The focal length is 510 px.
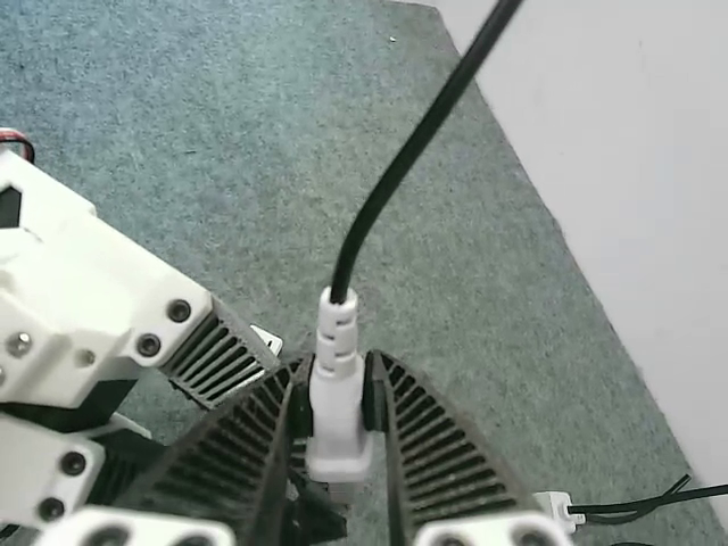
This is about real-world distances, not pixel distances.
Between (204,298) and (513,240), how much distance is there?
0.485m

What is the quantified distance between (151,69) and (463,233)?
0.347m

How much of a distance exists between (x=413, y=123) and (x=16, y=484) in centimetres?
55.3

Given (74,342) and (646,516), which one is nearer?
(74,342)

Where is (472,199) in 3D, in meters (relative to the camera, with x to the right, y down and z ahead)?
(0.109, -0.083, 0.575)

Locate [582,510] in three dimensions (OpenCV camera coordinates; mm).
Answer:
(159, 181, 395)

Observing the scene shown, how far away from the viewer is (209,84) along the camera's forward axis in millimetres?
512

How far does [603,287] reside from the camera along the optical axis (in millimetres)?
567

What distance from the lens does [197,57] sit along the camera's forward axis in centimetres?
52.3

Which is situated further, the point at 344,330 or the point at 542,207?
the point at 542,207

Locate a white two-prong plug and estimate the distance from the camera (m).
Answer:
[338, 422], 0.120 m

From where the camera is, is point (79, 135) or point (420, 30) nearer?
point (79, 135)

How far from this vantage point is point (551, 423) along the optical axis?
0.468m

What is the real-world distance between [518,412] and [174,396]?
0.289m

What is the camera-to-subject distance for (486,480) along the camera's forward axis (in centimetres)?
8.5

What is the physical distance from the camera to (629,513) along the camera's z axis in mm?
453

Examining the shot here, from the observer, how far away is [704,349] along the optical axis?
0.485 m

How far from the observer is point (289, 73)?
0.563m
